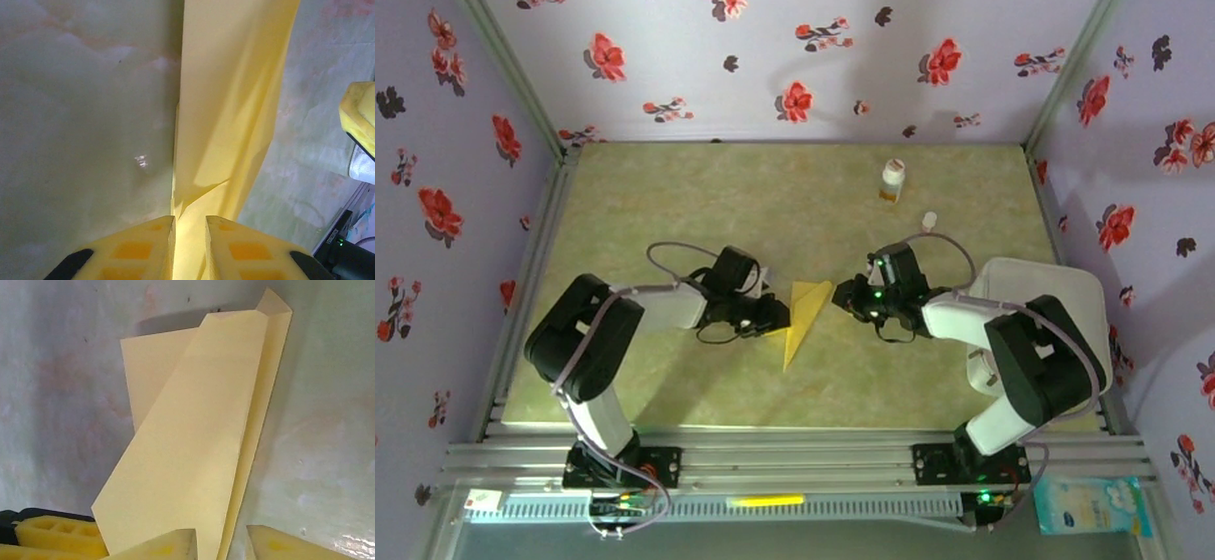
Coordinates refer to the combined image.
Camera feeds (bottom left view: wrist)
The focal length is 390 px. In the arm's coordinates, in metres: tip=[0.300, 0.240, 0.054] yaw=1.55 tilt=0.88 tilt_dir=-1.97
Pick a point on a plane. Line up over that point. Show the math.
Plane: at (200, 432)
Going straight down, the gripper lands at: (318, 495)
Offset right in the image ≈ -0.045 m
Offset up in the image ≈ 0.014 m
Image right, in the arm's axes = (cos(yaw), sin(yaw)) = (cos(1.55), sin(1.55)) = (0.021, 1.000)
Image up, in the arm's axes = (-sin(yaw), cos(yaw)) = (-1.000, 0.021)
Move = offset right · image right + offset up · image up = -0.045 · (0.021, 1.000) + 0.014 · (-1.000, 0.021) = (-0.015, -0.045) m
Goal = tip + move = (0.300, 0.240) + (-0.015, -0.045) = (0.285, 0.195) m
Length of the move = √((-0.015)² + (-0.045)²) = 0.047 m
Lined up to begin with (within 0.02 m)? 0.047 ≥ 0.02, so no
